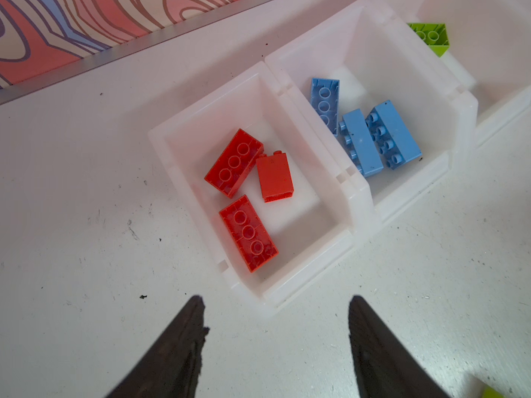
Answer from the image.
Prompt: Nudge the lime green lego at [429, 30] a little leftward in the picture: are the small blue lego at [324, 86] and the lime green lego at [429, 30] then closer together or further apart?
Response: closer together

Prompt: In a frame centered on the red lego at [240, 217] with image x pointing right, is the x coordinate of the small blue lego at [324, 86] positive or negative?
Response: positive

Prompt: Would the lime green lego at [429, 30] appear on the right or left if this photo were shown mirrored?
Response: left

